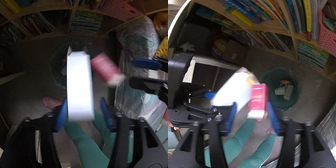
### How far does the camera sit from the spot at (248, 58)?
30.6 inches

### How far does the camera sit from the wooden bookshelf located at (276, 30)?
11.4 inches

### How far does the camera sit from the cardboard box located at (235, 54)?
27.8 inches

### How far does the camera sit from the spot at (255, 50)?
28.6 inches

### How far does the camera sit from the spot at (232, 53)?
26.6 inches

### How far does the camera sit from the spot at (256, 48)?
28.5 inches

